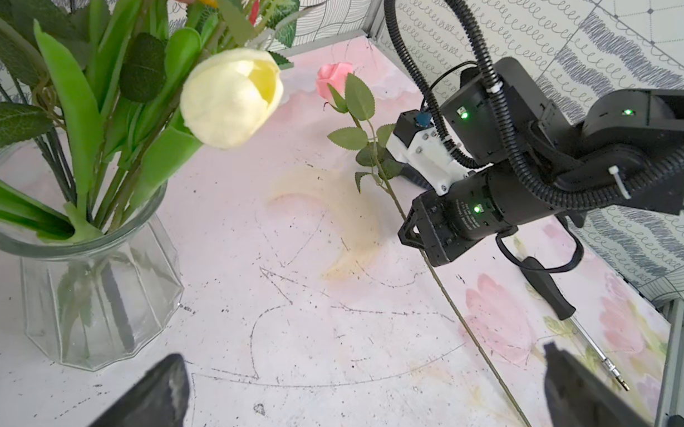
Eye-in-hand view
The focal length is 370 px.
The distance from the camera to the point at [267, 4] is 19.5 cm.
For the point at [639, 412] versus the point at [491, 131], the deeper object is the point at [639, 412].
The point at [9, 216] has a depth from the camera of 17.9 cm.
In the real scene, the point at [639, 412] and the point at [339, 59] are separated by 64.7 cm, point to point.
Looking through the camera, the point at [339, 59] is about 66.1 cm away.
